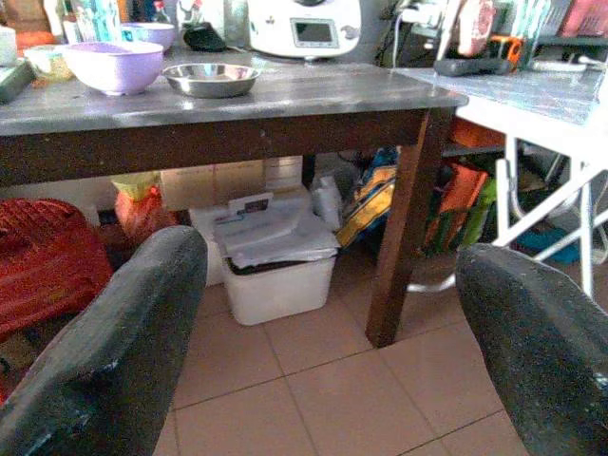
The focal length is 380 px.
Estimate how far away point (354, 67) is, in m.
0.92
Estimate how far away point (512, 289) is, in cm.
7.9
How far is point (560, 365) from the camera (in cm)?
6.5
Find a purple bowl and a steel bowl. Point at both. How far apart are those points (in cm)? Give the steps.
Purple bowl: pixel (117, 68), depth ≈ 54.7 cm
Steel bowl: pixel (226, 85), depth ≈ 58.5 cm
Offset across the image ≈ 15.0 cm
Depth offset = 58.5 - 54.7 = 3.8 cm
Total distance = √(offset across the image² + depth offset²) = √(15.0² + 3.8²) = 15.5 cm
